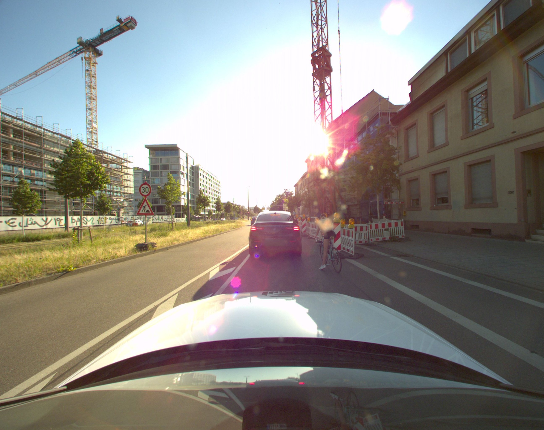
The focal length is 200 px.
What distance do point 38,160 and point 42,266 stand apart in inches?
2217

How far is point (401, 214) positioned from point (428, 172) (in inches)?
142

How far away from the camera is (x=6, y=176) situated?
36278 mm

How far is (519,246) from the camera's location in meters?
7.30

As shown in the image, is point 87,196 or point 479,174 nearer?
point 479,174

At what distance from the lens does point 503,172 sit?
8813 millimetres

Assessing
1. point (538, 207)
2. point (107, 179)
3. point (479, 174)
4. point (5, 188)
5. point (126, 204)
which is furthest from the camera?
point (126, 204)

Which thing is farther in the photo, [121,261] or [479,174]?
[479,174]

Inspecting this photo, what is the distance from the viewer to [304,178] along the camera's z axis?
184 ft

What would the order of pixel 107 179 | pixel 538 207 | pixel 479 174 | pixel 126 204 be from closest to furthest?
pixel 538 207
pixel 479 174
pixel 107 179
pixel 126 204

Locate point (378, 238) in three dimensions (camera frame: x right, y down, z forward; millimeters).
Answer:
(5288, 1230, 10439)

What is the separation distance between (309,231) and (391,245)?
5836 millimetres

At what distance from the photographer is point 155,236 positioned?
12.6 metres

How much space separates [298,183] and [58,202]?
59.7m

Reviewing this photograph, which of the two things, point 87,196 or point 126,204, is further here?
point 126,204

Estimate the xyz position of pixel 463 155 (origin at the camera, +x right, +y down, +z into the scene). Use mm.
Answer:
(9726, -3008, 10558)

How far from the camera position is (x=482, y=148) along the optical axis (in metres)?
9.61

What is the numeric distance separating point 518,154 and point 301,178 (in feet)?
169

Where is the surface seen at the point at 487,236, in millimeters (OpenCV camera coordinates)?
(9888, 1039, 9519)

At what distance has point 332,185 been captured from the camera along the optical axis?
15.4 metres

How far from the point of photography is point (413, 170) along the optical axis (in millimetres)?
14122

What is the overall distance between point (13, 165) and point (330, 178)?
55.8 m

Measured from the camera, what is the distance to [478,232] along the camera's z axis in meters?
10.1
